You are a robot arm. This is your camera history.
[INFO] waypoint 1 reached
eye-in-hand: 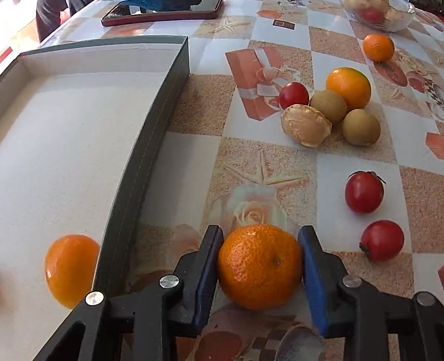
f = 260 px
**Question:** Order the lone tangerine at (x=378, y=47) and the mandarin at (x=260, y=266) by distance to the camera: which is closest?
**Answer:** The mandarin.

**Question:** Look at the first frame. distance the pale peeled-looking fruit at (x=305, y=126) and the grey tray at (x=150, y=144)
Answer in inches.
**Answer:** 3.6 in.

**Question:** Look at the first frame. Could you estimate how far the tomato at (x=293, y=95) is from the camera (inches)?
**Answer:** 6.3 in.

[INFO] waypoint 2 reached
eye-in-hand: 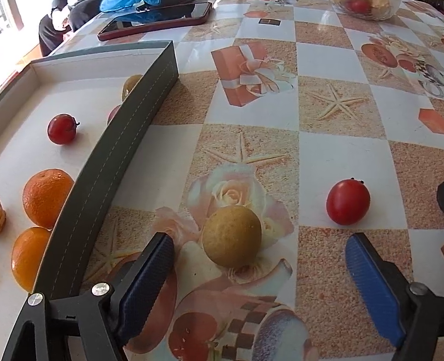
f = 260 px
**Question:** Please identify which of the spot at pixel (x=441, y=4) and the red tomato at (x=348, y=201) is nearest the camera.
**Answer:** The red tomato at (x=348, y=201).

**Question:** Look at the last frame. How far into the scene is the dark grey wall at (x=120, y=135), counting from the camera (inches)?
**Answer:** 5.6 in.

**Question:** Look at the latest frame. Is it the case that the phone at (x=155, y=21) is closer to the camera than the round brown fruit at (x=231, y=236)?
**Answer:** Nope.

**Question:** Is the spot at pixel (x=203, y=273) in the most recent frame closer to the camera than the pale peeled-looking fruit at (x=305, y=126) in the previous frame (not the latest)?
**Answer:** Yep.

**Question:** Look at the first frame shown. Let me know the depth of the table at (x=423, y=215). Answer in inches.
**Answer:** 5.1 in.

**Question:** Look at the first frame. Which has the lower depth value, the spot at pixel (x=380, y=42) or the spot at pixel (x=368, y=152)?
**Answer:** The spot at pixel (x=368, y=152).

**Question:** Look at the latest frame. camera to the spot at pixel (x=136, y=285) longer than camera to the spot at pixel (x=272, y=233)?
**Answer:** Nope.

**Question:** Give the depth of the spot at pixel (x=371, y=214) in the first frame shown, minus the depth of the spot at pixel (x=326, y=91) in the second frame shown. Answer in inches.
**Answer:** -1.7 in.

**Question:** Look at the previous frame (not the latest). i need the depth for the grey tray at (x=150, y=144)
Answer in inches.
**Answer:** 5.6 in.

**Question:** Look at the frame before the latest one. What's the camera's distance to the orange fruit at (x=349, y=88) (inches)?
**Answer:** 6.0 in.

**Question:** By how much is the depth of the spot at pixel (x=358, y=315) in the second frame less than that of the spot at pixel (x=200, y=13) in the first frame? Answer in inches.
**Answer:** 6.4 in.

